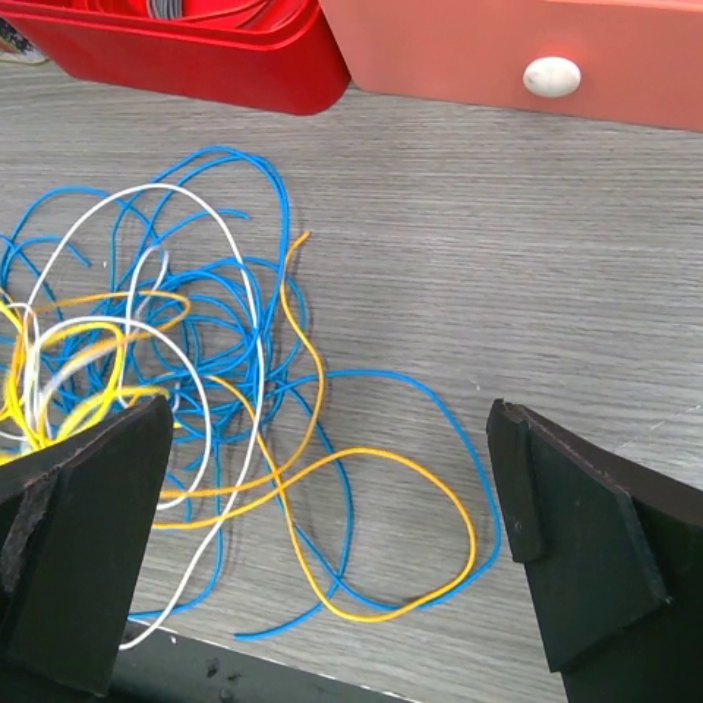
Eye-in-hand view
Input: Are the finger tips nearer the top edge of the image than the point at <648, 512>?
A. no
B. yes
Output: B. yes
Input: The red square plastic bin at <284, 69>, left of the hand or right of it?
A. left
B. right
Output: A. left
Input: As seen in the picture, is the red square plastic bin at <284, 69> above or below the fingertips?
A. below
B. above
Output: B. above
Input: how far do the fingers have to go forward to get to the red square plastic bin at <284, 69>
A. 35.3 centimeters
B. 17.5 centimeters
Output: B. 17.5 centimeters
